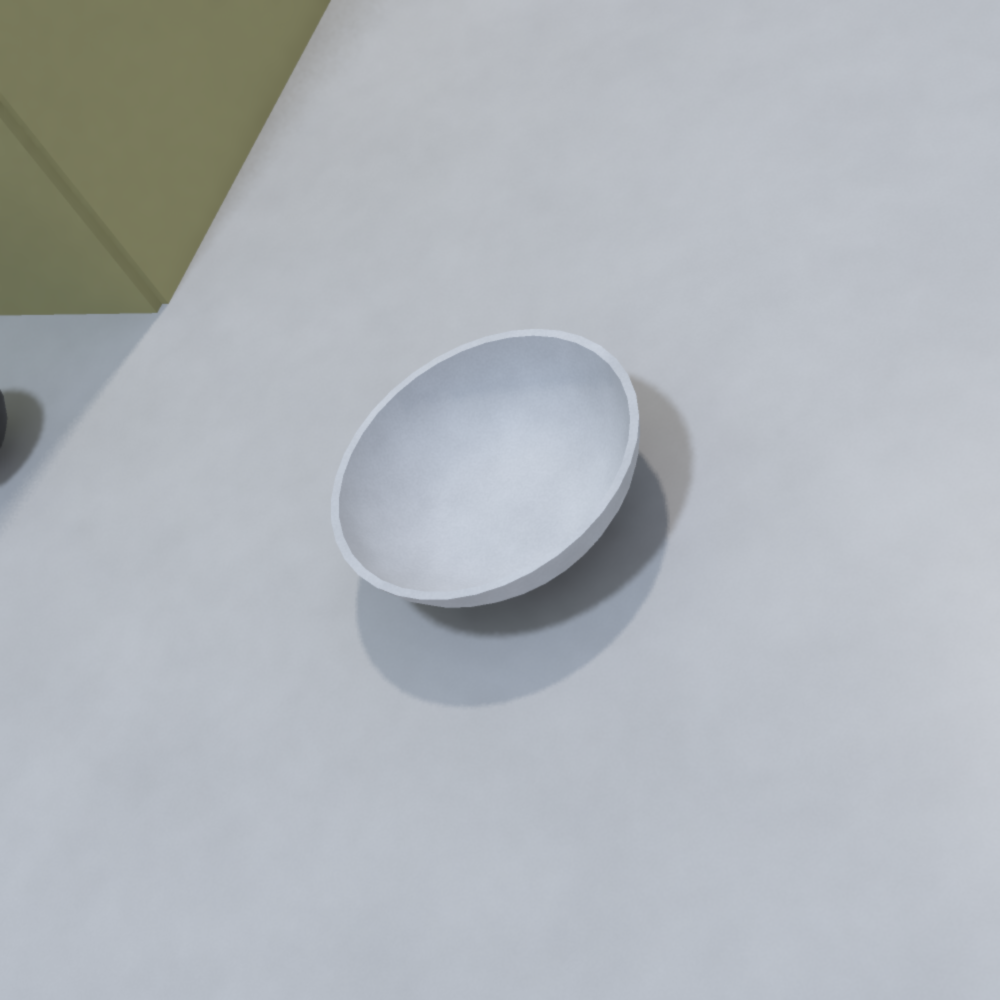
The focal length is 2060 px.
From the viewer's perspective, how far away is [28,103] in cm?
77.5

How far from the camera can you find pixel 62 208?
2.641 ft

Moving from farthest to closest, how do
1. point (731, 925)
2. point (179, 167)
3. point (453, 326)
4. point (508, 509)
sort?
point (179, 167) → point (453, 326) → point (508, 509) → point (731, 925)

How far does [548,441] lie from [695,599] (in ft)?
0.30

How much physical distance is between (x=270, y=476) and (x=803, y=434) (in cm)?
20.5

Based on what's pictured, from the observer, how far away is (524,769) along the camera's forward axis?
0.63 m

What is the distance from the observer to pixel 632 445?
646 mm

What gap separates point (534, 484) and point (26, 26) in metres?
0.27

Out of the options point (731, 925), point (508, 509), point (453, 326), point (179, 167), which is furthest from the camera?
point (179, 167)

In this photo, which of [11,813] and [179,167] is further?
[179,167]

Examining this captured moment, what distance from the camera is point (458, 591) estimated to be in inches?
25.17

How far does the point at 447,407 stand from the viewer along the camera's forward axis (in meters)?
0.71

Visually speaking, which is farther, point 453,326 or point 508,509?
point 453,326

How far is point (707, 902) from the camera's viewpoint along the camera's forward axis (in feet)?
1.88

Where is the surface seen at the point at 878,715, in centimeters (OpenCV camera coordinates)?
(10.8, 6.1, 58.7)

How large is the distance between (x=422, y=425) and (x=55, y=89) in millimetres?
208

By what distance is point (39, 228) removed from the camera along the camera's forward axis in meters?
0.82

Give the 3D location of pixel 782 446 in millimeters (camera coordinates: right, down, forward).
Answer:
(91, -17, 663)

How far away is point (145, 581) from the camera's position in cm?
75.1

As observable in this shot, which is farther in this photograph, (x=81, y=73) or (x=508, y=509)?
(x=81, y=73)

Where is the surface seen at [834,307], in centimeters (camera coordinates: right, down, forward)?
(11.2, -6.4, 69.0)

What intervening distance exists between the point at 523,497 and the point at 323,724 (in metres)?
0.10

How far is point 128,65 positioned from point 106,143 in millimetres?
35
